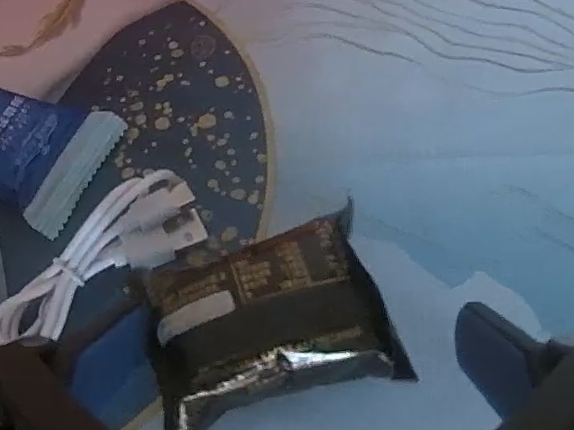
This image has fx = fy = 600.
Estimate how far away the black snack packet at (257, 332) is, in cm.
13.7
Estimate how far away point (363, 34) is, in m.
0.241
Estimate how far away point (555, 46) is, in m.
0.237
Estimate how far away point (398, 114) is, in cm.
21.7
